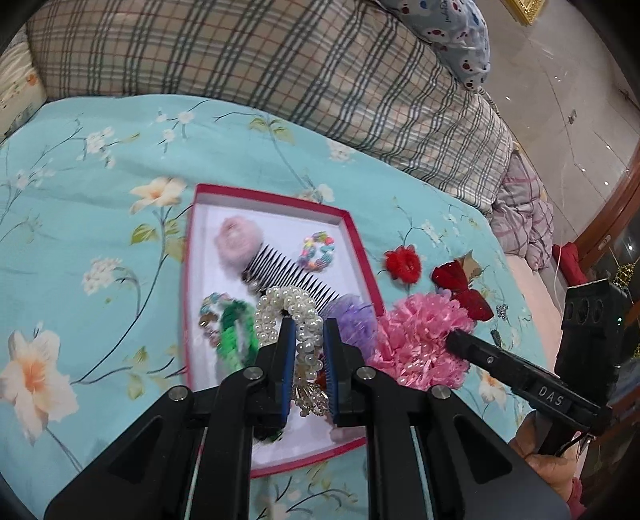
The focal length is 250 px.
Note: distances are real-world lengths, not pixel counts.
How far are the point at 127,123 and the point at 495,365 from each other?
485 millimetres

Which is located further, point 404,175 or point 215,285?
point 404,175

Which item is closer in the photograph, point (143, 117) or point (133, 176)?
point (133, 176)

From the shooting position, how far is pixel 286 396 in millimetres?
74

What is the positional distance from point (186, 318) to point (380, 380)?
0.516 feet

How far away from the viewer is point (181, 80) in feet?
0.90

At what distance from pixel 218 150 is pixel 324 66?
22.9cm

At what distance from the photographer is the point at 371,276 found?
294 millimetres

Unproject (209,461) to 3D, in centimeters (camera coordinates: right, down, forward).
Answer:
(-2.3, 4.7, 4.1)

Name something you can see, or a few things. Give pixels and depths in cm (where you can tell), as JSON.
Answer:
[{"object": "white floor", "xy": [567, 160]}, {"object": "dark red velvet bow", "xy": [464, 294], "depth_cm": 33.1}, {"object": "fuzzy red round scrunchie", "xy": [403, 262], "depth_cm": 33.8}]

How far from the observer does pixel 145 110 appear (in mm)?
257

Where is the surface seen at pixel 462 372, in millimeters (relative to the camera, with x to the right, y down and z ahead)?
(119, 85, 149)

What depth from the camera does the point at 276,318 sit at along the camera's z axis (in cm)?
14.4

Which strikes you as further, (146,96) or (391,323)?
(146,96)

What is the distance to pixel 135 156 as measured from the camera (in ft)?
0.77

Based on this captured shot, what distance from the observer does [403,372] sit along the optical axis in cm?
15.6

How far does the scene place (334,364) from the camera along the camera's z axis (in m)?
0.08

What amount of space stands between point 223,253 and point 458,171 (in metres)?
0.67
